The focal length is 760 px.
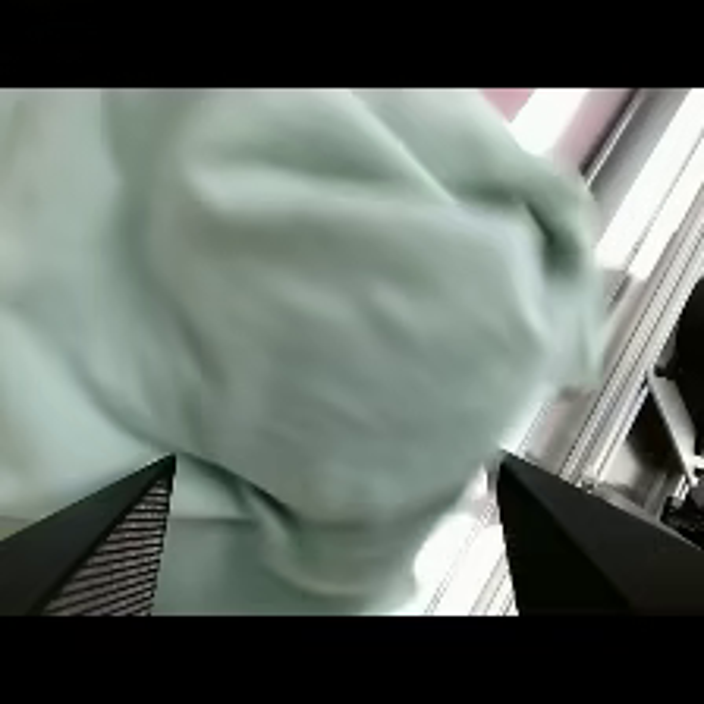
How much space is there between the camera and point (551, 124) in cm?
45.5

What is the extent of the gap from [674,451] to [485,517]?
0.23 m

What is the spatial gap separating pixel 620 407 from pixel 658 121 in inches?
8.15

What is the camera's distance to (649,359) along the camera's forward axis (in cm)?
53.0

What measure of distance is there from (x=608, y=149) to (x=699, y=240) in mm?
135

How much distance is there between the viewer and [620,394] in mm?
520

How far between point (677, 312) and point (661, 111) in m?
0.14

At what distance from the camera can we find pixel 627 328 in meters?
0.53

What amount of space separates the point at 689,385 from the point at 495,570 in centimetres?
22.0

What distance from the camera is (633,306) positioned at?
53.8 centimetres

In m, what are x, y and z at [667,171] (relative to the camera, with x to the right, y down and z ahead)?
(0.246, -0.140, 0.546)

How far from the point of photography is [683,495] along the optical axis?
60.6 cm

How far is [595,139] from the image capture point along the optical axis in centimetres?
49.3

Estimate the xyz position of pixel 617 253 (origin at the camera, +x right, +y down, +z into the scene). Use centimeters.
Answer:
(19.6, -7.6, 51.2)

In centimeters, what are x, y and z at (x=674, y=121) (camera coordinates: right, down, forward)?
(24.9, -17.5, 54.2)

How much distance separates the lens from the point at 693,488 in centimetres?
60.9

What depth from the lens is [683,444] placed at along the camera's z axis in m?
0.58

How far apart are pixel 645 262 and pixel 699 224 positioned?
79 millimetres
